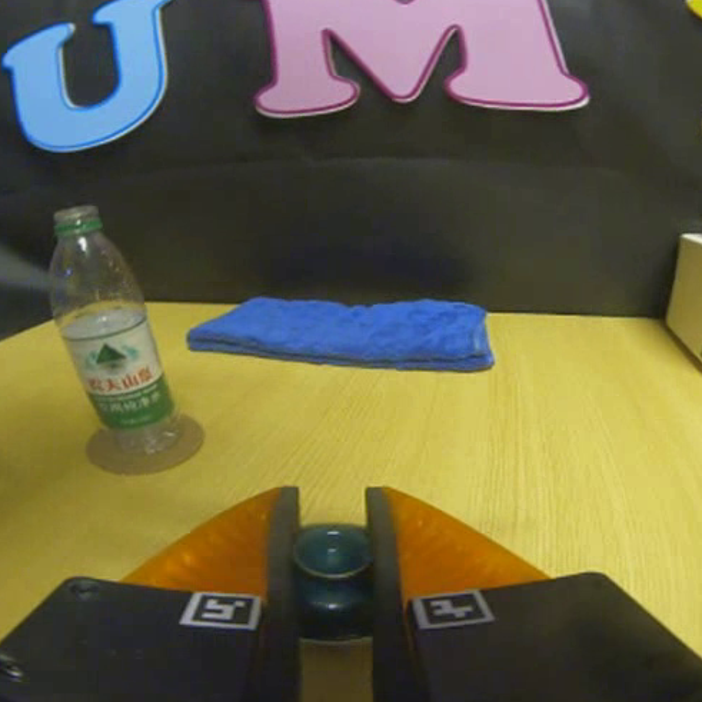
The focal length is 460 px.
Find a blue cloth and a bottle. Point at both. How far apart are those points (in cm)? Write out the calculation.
Blue cloth: at (406, 335), depth ≈ 52.9 cm
Bottle: at (95, 296), depth ≈ 28.2 cm
Offset in the image plane ≈ 25.1 cm
Depth offset = 52.9 - 28.2 = 24.7 cm
Total distance = √(offset in the image plane² + depth offset²) = √(25.1² + 24.7²) = 35.2 cm
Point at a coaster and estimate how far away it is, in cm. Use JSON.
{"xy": [115, 461], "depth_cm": 34.0}
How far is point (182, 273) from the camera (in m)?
0.697
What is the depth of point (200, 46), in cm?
48.9
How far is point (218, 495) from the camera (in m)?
0.302
